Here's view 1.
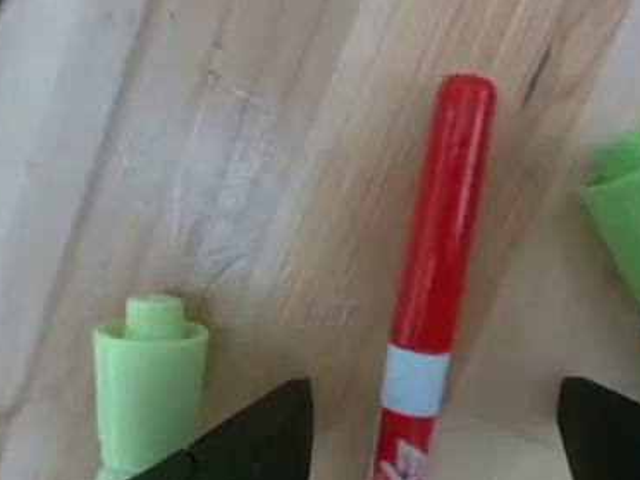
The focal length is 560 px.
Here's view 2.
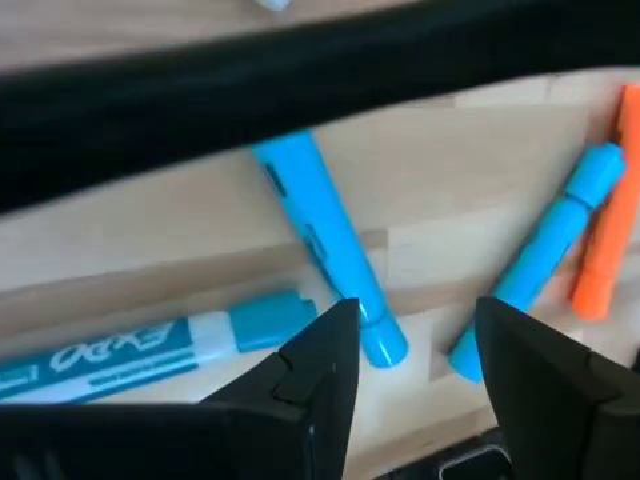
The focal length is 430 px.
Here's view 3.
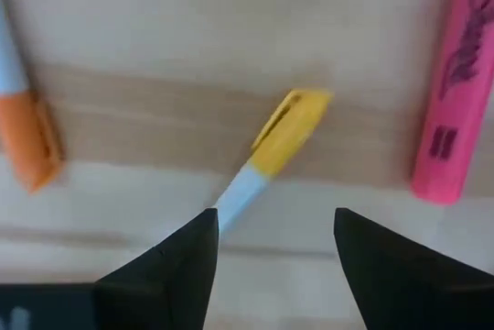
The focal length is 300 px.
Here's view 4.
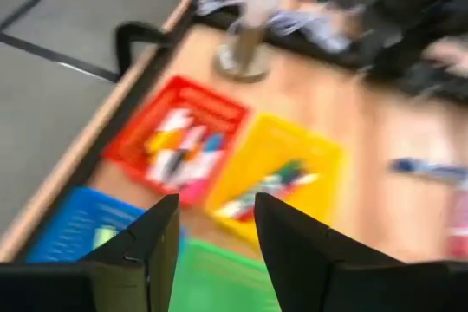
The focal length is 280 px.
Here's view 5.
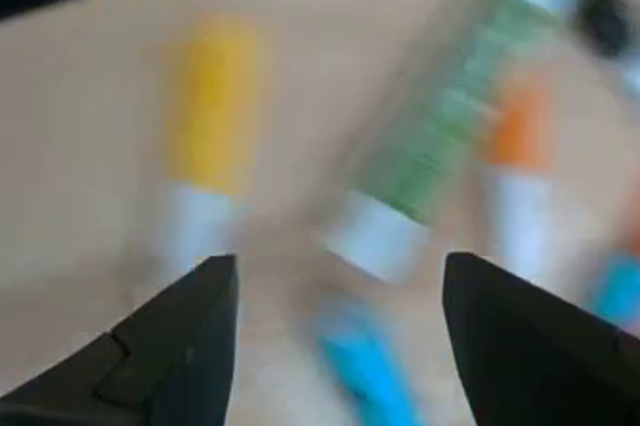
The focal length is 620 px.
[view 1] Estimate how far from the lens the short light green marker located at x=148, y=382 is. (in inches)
Around 3.6 in
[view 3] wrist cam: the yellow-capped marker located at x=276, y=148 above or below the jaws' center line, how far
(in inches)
Up by 0.9 in
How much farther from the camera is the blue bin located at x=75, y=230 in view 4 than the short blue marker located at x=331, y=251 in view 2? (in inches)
5.8 in
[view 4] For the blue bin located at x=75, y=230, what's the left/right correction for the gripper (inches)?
Left by 5.2 in
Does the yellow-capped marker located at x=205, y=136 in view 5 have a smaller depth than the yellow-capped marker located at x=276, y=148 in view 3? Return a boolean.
False
